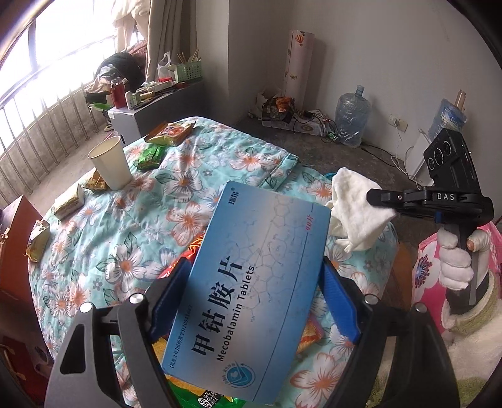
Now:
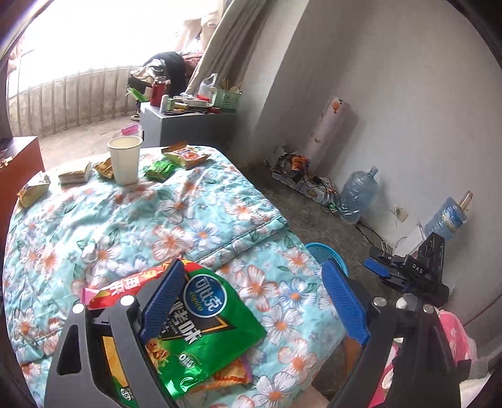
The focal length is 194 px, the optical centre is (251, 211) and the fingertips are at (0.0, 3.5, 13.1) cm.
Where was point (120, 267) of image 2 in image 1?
[148, 269]
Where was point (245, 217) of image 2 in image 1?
[255, 167]
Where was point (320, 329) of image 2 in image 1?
[371, 256]
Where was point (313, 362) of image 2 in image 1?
[376, 292]
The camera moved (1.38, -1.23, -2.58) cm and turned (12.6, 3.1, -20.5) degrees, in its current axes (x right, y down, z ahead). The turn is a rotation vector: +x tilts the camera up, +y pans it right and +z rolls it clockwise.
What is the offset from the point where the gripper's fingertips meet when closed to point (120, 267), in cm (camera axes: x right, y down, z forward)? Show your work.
Match in image 1: (148, 269)
Lens distortion: too large to triangulate
Estimated depth ~ 21.8 cm
Right of the camera ~ -18.3 cm
Down from the camera ~ 7.9 cm
From the fingertips = (right, down, depth) - fingertips = (-18.3, 7.9, 21.8) - (0.0, 3.5, 13.1) = (-18.3, 4.4, 8.7) cm
Between the fingers? no
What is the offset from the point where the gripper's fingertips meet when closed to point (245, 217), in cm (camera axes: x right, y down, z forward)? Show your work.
Match in image 1: (255, 167)
Lens distortion: small
With the camera's turn undone = (255, 167) rotated by (-12.6, -3.1, 20.5) degrees = (252, 212)
Shift in x = 252 - 245 = 7 px, too small to triangulate
Estimated depth ~ 36.7 cm
Right of the camera ~ -1.1 cm
Down from the camera ~ 1.3 cm
From the fingertips = (right, down, depth) - fingertips = (-1.1, 1.3, 36.7) - (0.0, 3.5, 13.1) = (-1.1, -2.2, 23.6) cm
Between the fingers? no
